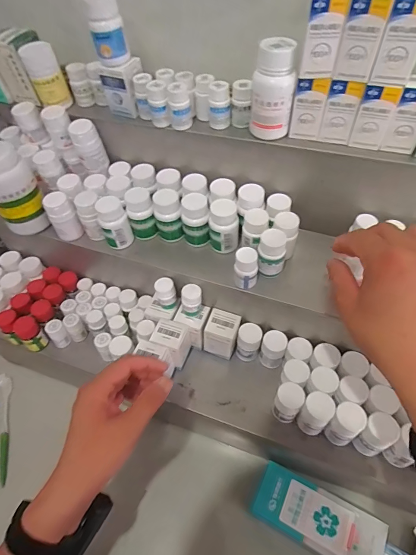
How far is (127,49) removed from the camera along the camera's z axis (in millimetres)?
392

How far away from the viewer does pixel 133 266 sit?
0.520 meters

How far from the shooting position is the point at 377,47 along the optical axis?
296mm

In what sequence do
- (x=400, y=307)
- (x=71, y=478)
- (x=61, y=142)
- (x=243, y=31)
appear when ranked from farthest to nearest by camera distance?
(x=61, y=142)
(x=243, y=31)
(x=71, y=478)
(x=400, y=307)

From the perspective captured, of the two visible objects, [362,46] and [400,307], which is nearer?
[400,307]

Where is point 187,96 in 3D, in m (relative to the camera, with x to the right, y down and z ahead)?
(-0.024, -0.210, 0.385)

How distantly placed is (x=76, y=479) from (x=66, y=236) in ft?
1.038

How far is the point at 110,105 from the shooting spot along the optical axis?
1.406ft

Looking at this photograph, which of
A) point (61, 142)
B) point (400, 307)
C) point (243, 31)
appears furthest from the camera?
point (61, 142)

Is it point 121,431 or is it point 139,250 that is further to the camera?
point 139,250

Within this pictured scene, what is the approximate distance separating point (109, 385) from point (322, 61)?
1.228 ft

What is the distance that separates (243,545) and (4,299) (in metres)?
0.490

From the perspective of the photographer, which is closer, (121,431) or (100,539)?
(121,431)

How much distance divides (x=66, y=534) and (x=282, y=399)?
256 mm

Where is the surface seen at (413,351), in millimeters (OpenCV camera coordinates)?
(148, 53, 238)

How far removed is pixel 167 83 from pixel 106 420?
14.60 inches

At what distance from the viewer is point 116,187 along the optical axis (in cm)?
45.3

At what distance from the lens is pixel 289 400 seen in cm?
39.7

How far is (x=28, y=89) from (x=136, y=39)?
0.161 metres

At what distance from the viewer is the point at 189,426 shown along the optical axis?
54.6cm

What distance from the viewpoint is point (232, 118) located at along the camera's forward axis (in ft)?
1.315

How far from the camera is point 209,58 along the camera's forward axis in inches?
15.92

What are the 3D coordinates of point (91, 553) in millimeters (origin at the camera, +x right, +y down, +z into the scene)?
(-160, 377, 453)
